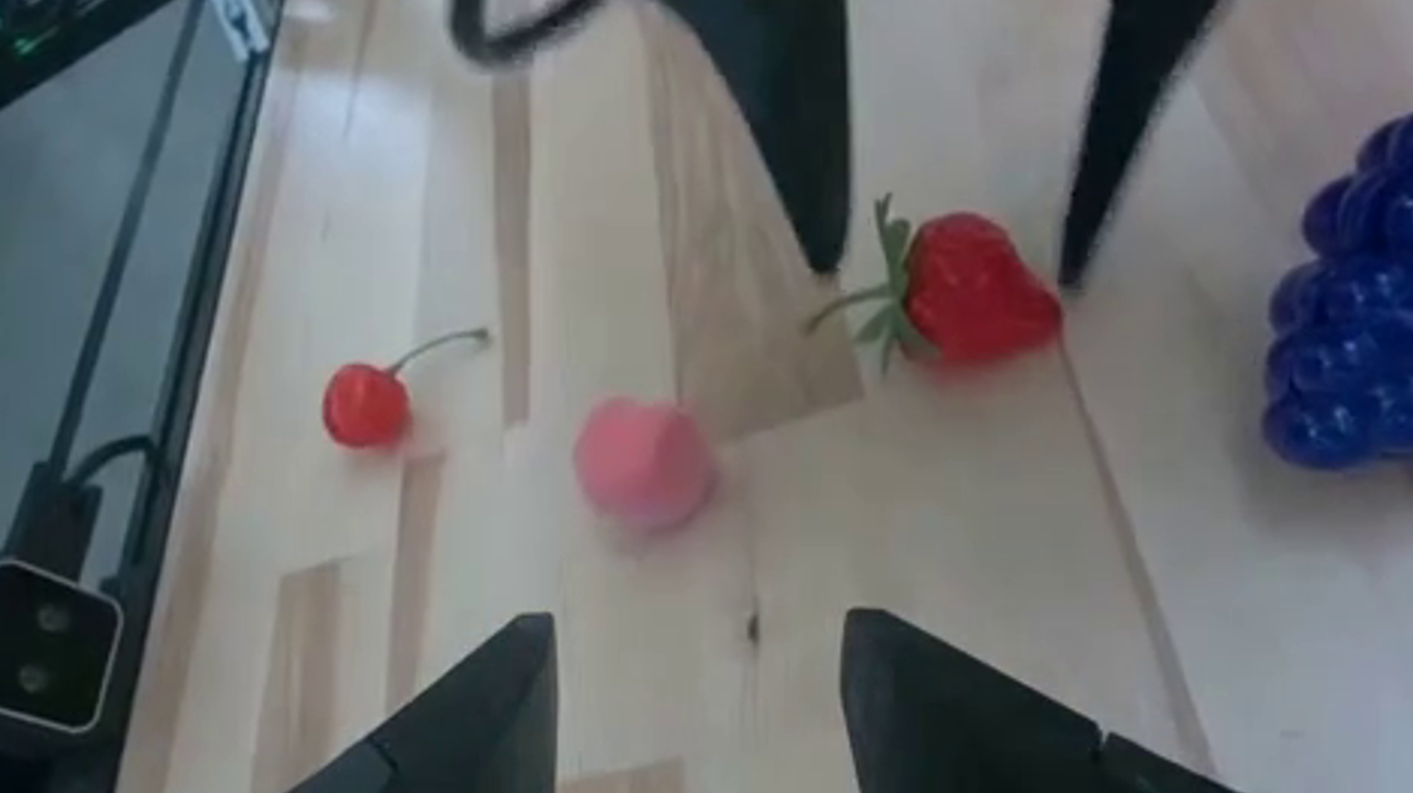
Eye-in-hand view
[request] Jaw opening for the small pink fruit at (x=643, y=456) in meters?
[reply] 0.032 m.
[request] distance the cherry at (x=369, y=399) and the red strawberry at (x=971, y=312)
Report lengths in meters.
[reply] 0.166 m.
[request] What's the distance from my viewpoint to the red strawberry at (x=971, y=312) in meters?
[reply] 0.202 m.
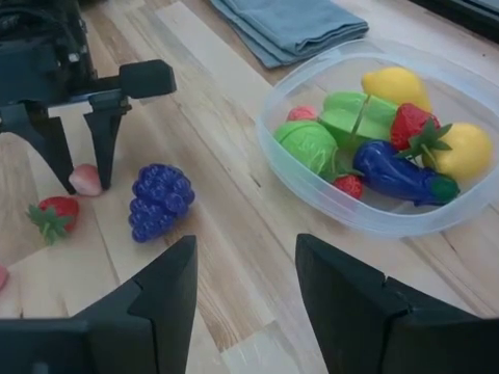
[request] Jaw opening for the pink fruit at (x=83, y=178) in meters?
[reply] 0.024 m.
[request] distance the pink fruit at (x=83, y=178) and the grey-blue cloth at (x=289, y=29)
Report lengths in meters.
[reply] 0.292 m.
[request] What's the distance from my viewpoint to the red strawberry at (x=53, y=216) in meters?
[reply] 0.279 m.
